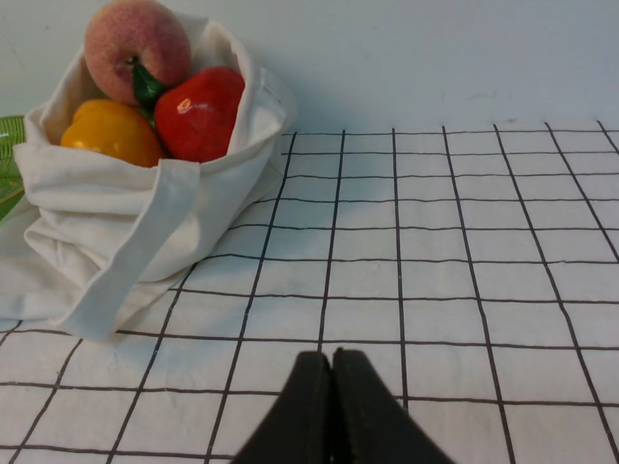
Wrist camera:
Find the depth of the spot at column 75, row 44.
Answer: Around 55.8cm.
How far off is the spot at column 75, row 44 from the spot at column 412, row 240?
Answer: Around 37.1cm.
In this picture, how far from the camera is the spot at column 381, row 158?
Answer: Around 53.7cm.
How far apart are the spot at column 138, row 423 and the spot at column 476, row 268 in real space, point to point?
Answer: Around 23.4cm.
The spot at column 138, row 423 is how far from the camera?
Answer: Around 31.0cm.
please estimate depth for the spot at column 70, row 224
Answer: Around 39.2cm.
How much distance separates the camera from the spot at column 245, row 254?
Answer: Around 42.6cm.
